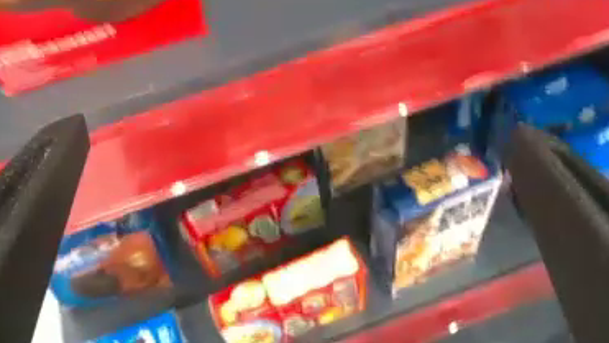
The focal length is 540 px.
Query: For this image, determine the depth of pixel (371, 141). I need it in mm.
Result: Roughly 594 millimetres.
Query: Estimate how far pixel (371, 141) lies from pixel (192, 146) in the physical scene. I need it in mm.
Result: Roughly 392 millimetres.
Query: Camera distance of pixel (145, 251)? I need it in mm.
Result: Depth: 547 millimetres.
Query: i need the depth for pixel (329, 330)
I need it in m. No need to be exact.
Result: The depth is 0.53 metres.
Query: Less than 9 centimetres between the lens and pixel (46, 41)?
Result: Nope.
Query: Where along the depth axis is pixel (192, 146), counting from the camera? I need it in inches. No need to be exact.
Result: Around 9 inches.
